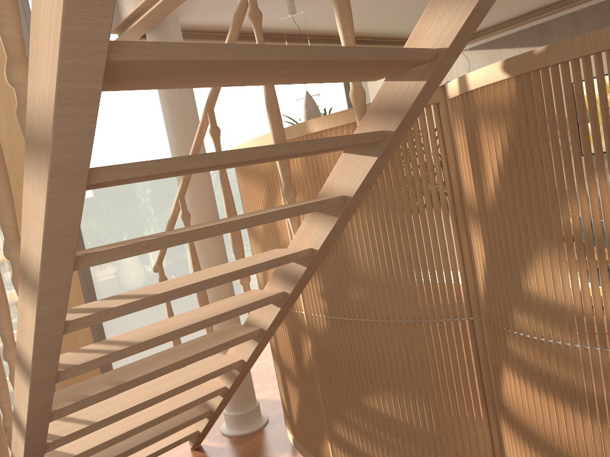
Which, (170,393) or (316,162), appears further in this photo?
(170,393)

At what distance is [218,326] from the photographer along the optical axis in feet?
10.3

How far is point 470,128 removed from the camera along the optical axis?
62.2 inches

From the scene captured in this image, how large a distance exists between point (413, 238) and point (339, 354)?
62 centimetres

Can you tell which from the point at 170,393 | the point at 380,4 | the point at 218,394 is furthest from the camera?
the point at 380,4

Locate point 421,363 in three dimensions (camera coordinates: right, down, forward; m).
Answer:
(0.42, 0.48, 1.90)

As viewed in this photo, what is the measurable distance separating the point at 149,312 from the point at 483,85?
3.88 metres

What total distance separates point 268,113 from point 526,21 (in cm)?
362

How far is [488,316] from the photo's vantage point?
1.71 meters

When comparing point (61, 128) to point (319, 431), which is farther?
point (319, 431)

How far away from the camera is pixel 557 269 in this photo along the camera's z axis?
1414mm

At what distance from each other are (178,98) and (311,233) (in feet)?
5.10

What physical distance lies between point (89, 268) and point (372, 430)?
3.08m

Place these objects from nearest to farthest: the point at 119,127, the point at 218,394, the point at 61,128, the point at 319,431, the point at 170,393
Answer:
the point at 61,128
the point at 170,393
the point at 319,431
the point at 218,394
the point at 119,127

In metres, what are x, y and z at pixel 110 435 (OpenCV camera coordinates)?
(-0.83, 0.89, 2.26)

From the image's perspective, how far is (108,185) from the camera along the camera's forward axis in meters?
1.14

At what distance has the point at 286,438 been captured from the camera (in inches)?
118

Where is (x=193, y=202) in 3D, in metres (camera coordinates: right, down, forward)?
(-0.65, -0.15, 3.05)

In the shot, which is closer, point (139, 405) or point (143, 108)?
point (139, 405)

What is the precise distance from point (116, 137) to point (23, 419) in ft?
10.9

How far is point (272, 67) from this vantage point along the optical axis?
1077mm

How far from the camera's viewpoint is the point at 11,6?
0.99 metres

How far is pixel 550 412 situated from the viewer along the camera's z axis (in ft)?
4.98
